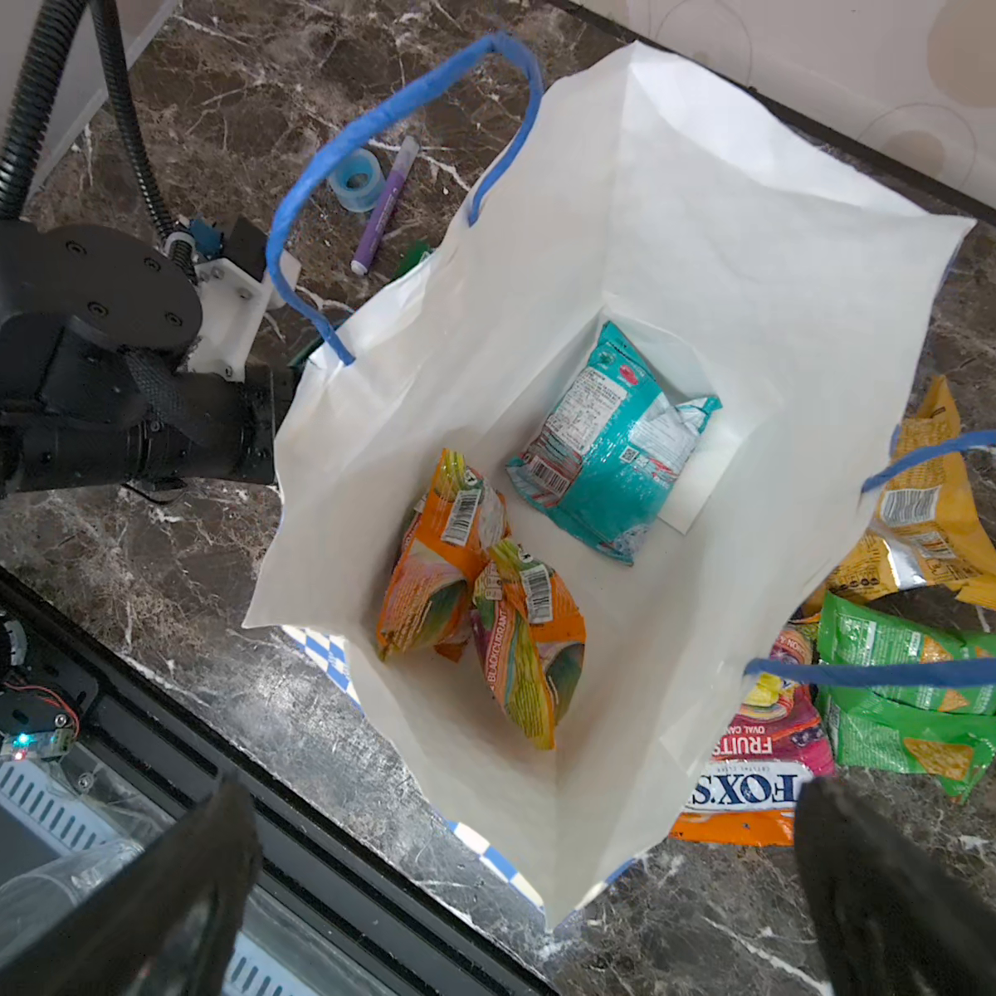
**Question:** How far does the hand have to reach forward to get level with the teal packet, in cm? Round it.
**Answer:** Looks like 34 cm.

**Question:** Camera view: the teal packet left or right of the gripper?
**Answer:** It's right for the teal packet.

